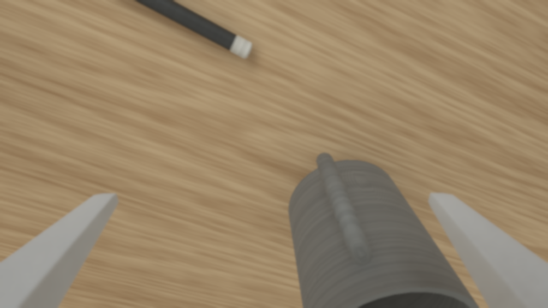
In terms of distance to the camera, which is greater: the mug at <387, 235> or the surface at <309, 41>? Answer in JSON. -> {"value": "surface at <309, 41>"}
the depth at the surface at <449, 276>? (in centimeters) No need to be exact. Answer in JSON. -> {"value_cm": 16}
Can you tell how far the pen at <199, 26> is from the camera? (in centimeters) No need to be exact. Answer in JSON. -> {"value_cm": 19}
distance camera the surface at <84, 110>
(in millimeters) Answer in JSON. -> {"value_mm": 219}
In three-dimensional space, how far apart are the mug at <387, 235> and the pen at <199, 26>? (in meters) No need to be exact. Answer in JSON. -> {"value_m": 0.15}
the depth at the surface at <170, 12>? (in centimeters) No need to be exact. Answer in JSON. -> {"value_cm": 19}
